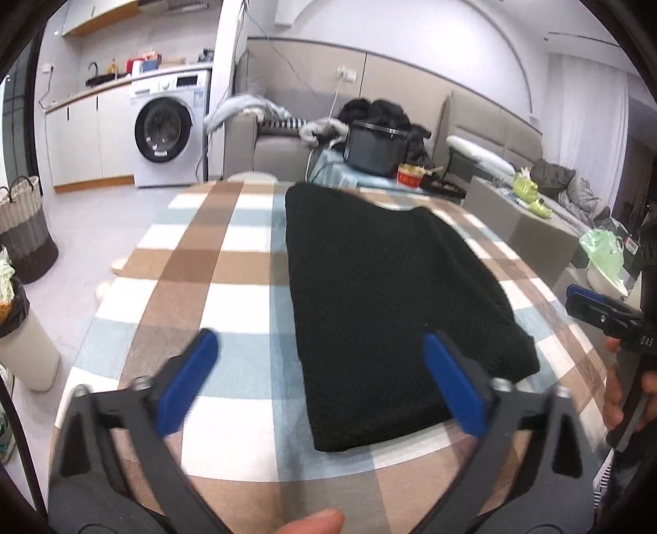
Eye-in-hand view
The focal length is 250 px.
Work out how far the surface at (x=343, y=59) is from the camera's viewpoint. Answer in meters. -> I'd estimate 2.027 meters.
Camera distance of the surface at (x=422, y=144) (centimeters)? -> Approximately 161.3 centimeters.
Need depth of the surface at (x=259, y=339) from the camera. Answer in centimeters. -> I'd estimate 24.0 centimeters.
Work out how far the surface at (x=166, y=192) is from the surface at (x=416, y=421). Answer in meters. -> The distance is about 2.230 meters.
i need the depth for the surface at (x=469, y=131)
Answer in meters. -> Maybe 2.439 meters.
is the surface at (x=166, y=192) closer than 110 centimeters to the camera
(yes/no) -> no
